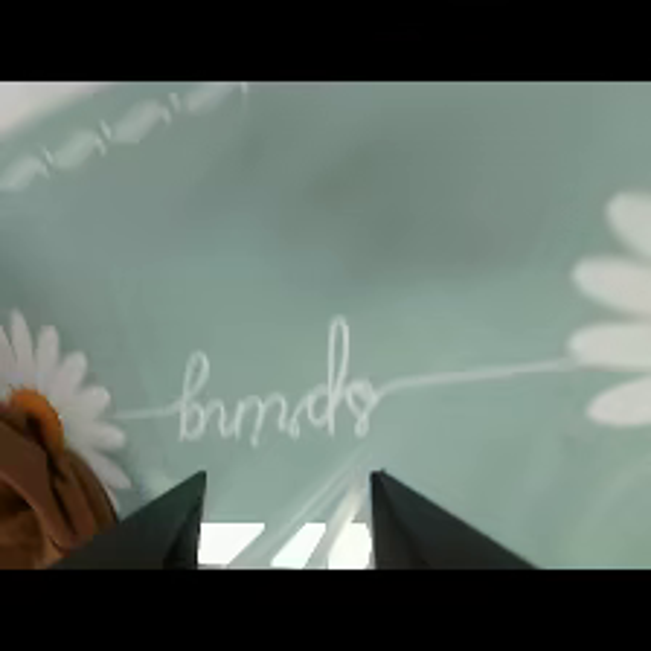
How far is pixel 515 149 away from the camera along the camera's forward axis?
189mm

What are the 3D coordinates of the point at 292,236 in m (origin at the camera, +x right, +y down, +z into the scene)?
(0.003, -0.044, 0.236)

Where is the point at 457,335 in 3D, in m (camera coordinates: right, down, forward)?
(0.057, -0.009, 0.218)

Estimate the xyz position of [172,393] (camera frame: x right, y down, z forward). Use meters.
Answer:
(-0.049, 0.014, 0.296)

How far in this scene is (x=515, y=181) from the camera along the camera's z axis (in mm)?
192

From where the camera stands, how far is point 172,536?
6.01 inches

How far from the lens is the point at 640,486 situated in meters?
0.204

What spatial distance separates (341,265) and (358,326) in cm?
2.3

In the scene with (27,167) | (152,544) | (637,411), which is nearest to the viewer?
(152,544)

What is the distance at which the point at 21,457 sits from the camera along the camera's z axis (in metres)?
0.323

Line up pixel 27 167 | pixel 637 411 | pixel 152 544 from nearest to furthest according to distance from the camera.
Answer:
pixel 152 544 < pixel 637 411 < pixel 27 167

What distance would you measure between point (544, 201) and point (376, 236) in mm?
53

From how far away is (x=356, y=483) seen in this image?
0.263 metres

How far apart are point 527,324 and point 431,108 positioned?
0.233ft

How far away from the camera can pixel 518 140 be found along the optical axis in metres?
0.188

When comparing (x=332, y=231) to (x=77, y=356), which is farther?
(x=77, y=356)

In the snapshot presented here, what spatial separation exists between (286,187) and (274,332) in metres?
0.055

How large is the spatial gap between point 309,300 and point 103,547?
5.08 inches

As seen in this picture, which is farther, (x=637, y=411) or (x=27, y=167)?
(x=27, y=167)

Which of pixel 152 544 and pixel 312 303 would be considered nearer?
pixel 152 544

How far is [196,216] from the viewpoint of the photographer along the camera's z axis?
0.254 m

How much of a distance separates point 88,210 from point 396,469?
16.6cm

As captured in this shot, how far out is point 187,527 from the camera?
0.167 meters
